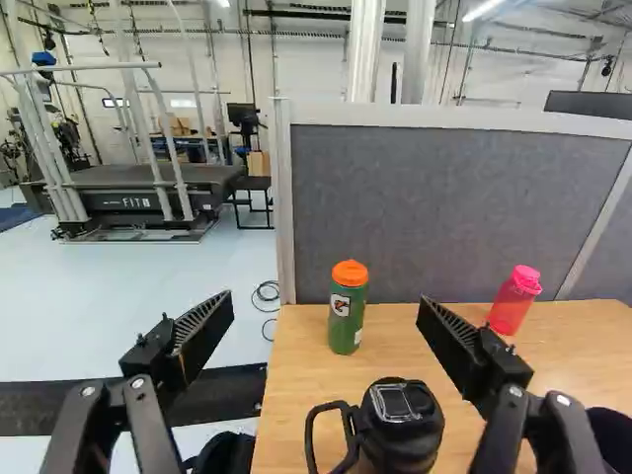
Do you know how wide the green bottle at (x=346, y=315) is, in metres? 0.067 m
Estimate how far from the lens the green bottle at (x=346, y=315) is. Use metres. 0.456 m
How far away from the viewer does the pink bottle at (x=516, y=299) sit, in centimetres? 52.7 cm
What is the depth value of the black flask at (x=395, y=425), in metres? 0.177 m
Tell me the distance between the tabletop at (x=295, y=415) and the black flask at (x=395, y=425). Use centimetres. 29.1 cm
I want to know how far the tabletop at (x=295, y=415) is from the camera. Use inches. 15.8 in
